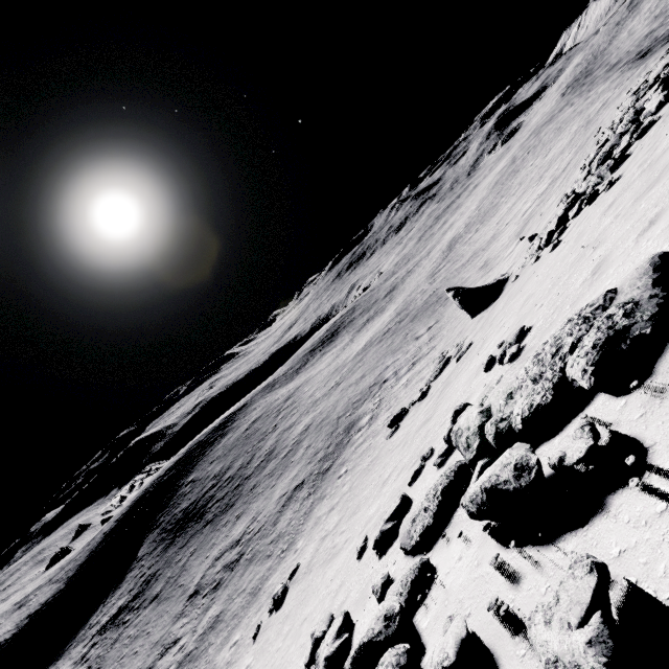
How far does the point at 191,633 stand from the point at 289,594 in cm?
1285

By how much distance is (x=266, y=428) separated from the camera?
139ft

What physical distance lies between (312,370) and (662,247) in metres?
52.1

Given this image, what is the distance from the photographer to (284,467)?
28109 mm

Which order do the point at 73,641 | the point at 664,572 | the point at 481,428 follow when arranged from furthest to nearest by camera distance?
the point at 73,641, the point at 481,428, the point at 664,572

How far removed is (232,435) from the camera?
51.7 m

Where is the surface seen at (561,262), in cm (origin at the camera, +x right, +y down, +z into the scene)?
(647, -204, 952)

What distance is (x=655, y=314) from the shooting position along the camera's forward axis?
333 centimetres

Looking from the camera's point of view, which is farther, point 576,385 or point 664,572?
point 576,385

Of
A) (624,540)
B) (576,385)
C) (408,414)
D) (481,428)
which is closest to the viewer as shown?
(624,540)

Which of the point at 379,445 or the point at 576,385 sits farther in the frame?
the point at 379,445

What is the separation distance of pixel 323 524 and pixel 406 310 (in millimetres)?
24668

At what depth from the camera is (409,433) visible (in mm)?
13430

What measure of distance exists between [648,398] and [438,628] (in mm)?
3112

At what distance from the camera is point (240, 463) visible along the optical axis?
38500 millimetres

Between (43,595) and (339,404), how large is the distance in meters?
56.7

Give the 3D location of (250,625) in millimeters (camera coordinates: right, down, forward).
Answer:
(-3656, 12647, 14531)

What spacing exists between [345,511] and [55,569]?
7760 centimetres

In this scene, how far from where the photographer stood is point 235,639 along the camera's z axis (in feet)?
49.2

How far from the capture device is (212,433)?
198 feet

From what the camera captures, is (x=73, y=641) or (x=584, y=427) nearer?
(x=584, y=427)

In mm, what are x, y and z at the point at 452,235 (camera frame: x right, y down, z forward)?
(19072, -16021, 54250)

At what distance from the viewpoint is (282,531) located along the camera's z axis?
20188 mm
